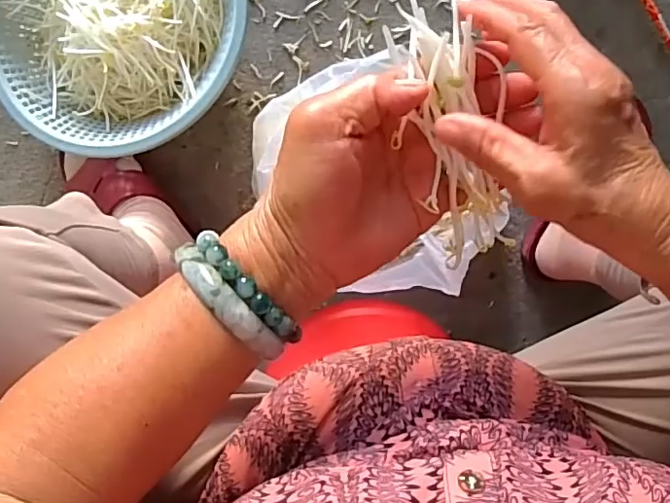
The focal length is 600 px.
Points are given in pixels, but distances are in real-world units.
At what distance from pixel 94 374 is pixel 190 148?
0.461 metres

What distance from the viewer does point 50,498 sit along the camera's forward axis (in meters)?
0.232

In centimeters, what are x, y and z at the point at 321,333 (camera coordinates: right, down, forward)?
(-1.5, 9.2, 66.4)

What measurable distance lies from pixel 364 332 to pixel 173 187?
10.87 inches

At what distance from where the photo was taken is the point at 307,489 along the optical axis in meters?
0.251

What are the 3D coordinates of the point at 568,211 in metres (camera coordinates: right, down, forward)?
(0.102, -0.016, 0.246)

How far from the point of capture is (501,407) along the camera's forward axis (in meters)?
0.363

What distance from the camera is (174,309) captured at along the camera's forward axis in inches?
10.36

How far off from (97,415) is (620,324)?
0.378 meters

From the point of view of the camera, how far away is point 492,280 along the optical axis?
725 mm

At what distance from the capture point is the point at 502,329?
2.456 ft

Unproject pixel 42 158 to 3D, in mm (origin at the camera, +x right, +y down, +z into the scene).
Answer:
(-363, -108, 673)

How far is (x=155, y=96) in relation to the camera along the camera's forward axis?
617 mm

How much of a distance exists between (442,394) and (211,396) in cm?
14.5

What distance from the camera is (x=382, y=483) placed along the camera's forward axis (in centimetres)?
25.4

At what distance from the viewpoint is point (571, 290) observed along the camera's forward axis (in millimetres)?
732

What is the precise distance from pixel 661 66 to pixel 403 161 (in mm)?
584
